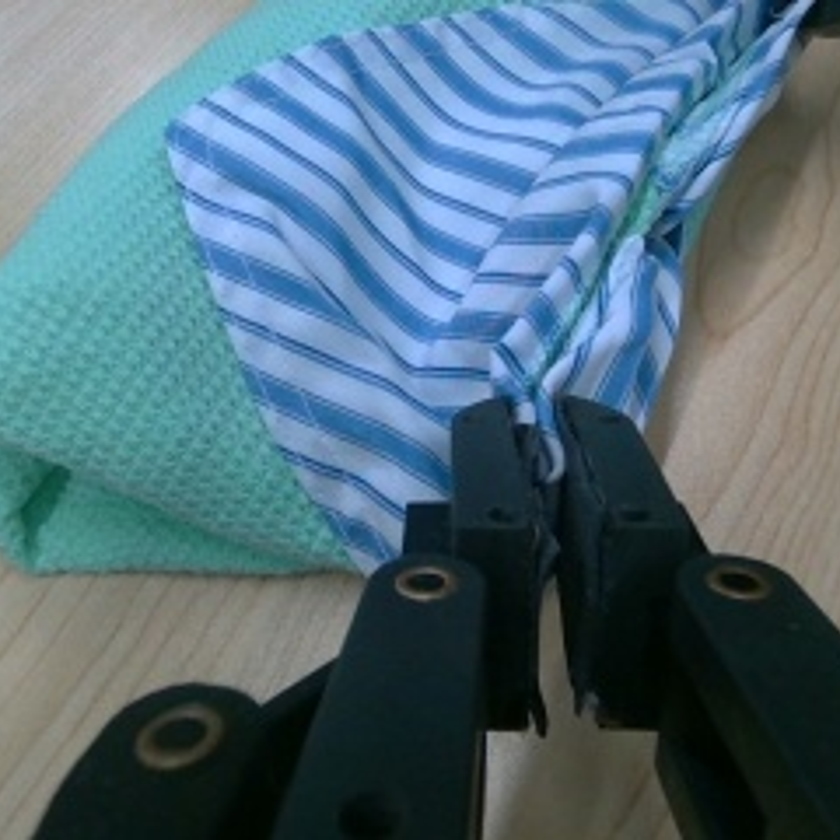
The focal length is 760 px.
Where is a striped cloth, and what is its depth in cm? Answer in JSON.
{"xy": [446, 176], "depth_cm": 13.9}
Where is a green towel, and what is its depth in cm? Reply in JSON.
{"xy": [71, 404], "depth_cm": 11.6}
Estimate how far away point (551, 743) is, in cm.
11.2
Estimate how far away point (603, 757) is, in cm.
11.0
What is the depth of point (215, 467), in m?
0.121
